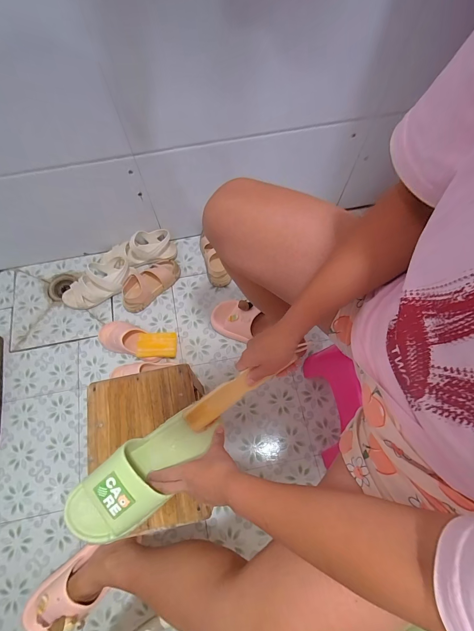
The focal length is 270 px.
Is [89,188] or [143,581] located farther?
[89,188]

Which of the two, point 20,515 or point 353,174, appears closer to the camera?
point 20,515

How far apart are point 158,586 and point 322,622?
0.274 m

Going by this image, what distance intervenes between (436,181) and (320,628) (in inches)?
18.39

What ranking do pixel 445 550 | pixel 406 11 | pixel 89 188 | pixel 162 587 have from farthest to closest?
1. pixel 89 188
2. pixel 406 11
3. pixel 162 587
4. pixel 445 550

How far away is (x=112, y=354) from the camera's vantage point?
807 millimetres

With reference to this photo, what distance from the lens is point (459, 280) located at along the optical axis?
22.5 centimetres

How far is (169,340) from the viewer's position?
76.3 cm

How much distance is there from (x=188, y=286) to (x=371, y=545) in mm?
818

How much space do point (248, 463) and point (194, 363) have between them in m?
0.310

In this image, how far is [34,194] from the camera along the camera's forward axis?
75.8 centimetres

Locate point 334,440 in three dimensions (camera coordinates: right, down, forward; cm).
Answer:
(25.6, 34.1, 68.7)

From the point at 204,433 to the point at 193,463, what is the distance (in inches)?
2.81

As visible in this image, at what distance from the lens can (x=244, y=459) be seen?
0.665 metres

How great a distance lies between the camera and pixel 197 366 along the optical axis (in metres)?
0.782

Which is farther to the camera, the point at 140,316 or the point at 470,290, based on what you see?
the point at 140,316

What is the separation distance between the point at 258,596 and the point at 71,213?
0.992m

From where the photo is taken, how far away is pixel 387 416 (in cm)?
32.1

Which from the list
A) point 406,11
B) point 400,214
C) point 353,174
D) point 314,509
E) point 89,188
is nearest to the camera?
point 314,509

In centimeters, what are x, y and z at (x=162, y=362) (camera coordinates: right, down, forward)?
(-21.7, 14.8, 76.8)

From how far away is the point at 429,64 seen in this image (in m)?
0.660

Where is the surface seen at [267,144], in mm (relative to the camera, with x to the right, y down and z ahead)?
(78, -431, 775)

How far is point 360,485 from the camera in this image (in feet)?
1.093
